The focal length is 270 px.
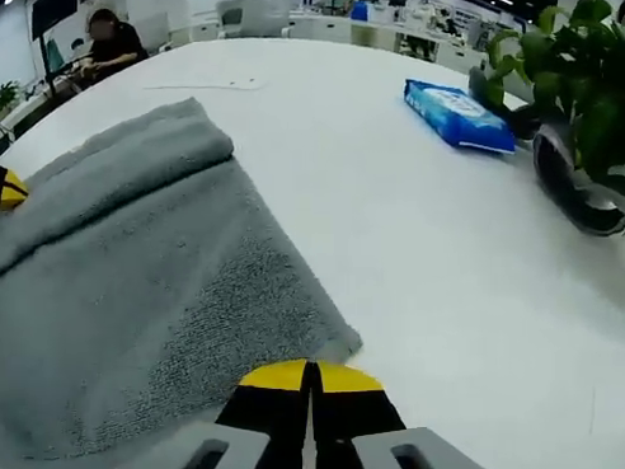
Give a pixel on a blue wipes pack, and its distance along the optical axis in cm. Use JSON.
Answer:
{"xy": [457, 113], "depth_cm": 26.5}

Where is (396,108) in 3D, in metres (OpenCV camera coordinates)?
(0.121, -0.178, 0.337)

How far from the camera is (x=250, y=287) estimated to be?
143 mm

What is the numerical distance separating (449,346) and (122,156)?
11.82 inches

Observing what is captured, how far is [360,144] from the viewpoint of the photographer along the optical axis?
10.27 inches

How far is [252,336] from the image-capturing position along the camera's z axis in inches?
4.54

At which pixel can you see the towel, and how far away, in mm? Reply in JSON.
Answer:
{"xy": [130, 291], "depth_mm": 129}

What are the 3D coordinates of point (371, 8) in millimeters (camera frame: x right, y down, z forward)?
(641, -2364, 2010)

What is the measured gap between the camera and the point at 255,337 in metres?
0.115

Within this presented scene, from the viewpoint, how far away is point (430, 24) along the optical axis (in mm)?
2003

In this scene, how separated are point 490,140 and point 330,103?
21.6 cm

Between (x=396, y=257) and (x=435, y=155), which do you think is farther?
(x=435, y=155)

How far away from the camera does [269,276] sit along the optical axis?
0.149 metres

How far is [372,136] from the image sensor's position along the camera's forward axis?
0.900 feet

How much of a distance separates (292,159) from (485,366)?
22.3cm

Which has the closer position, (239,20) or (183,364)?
(183,364)

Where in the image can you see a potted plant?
[601,102]

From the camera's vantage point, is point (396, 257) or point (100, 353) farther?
point (396, 257)

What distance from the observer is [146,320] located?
11.7 centimetres

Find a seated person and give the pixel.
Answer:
[109, 43]

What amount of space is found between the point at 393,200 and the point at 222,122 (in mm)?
218
